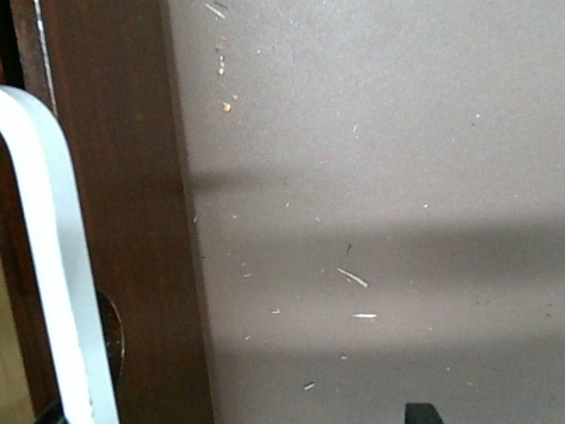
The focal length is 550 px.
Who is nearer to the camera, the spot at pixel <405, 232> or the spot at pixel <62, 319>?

The spot at pixel <62, 319>

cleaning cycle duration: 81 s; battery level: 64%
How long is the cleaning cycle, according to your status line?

81 s

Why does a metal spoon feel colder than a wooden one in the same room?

Metal conducts heat away from your hand faster than wood does, so it feels colder at the same temperature.

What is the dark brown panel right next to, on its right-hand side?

The grey surface

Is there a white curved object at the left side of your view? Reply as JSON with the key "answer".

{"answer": "yes"}

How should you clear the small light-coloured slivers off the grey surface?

Sweep or vacuum them up gently, since they are too thin and small to grip easily.

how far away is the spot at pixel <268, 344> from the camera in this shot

Approx. 28.7 centimeters

